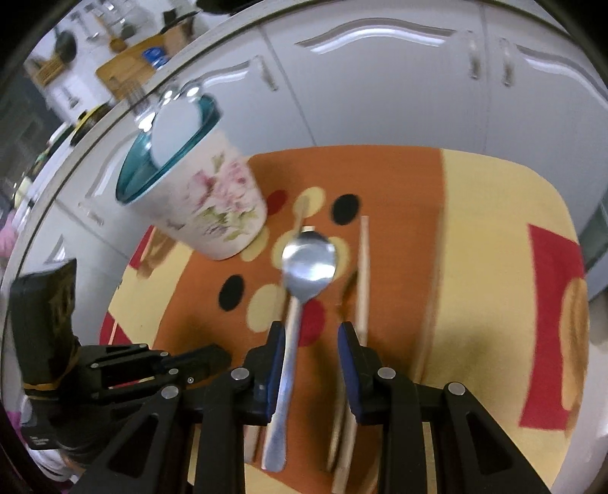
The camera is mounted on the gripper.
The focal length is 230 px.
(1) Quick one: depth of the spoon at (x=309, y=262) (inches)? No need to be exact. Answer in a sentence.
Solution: The distance from the camera to the spoon at (x=309, y=262) is 7 in.
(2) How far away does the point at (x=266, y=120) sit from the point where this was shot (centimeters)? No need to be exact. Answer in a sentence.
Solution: The point at (x=266, y=120) sits 54 cm from the camera.
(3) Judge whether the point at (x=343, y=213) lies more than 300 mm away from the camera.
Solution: no
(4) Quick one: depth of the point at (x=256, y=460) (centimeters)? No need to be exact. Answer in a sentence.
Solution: In camera coordinates, the point at (x=256, y=460) has a depth of 12 cm.
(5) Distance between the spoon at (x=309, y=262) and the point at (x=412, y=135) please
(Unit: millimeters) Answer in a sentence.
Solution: Measured point to point, the spoon at (x=309, y=262) and the point at (x=412, y=135) are 470 mm apart.
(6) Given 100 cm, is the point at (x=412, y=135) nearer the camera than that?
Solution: yes
